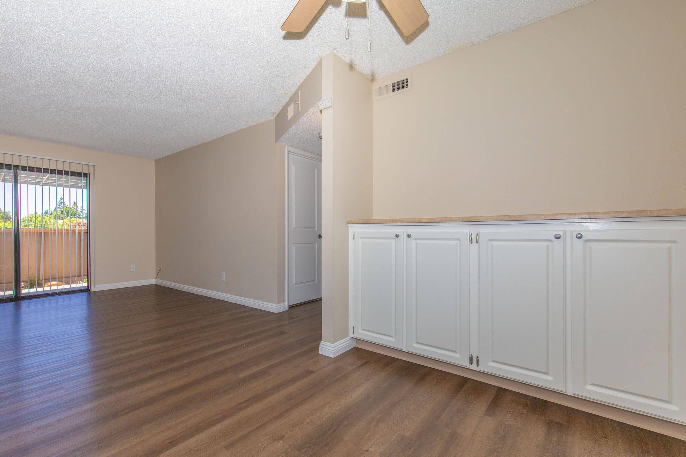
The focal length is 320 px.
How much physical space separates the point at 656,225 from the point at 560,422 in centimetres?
101

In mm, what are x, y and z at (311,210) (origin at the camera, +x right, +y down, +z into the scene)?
(-428, -247, 4379)

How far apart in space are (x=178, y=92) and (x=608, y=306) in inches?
150

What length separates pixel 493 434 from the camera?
4.71 feet

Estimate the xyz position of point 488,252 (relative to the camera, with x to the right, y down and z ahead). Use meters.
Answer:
(0.84, 0.14, 1.84)

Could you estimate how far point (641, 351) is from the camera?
1412mm

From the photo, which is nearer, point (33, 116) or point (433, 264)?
point (433, 264)

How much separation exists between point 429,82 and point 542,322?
1.93 metres

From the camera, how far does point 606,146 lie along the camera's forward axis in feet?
6.18

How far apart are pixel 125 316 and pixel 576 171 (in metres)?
4.45

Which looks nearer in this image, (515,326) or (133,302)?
(515,326)

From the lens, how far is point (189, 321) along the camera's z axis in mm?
3367

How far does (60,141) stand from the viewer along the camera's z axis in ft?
15.6

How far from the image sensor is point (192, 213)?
16.7 ft

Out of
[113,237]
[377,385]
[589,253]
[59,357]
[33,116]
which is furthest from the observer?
[113,237]

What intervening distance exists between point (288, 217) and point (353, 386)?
2.49 metres

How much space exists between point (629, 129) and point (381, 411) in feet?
6.90

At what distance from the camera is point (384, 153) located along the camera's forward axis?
2.79 m

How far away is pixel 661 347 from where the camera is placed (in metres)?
1.37

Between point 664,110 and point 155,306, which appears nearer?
point 664,110

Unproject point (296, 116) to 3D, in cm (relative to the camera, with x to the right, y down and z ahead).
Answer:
(-46, -112, 316)

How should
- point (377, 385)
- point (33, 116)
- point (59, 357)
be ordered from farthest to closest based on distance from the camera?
point (33, 116)
point (59, 357)
point (377, 385)

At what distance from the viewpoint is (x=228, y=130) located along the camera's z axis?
4.38 metres
